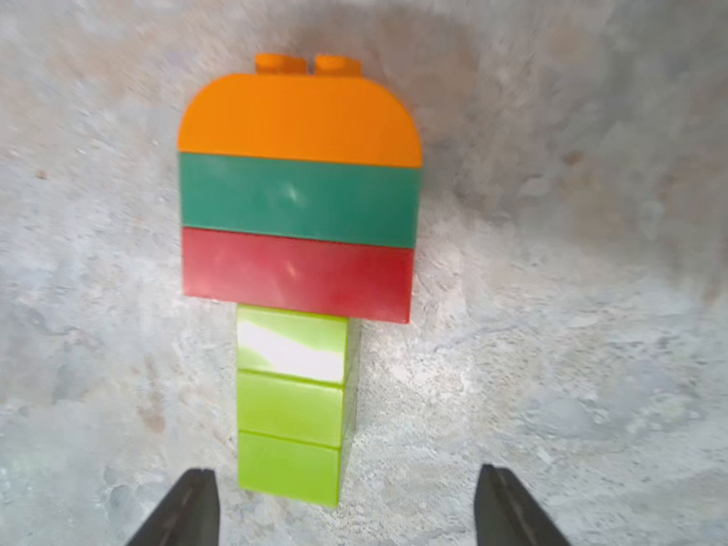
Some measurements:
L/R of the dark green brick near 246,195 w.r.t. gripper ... left
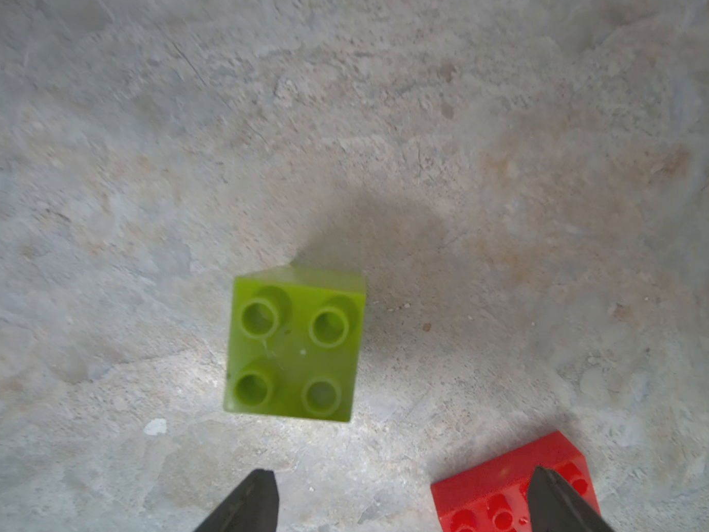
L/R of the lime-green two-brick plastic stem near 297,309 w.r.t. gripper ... left
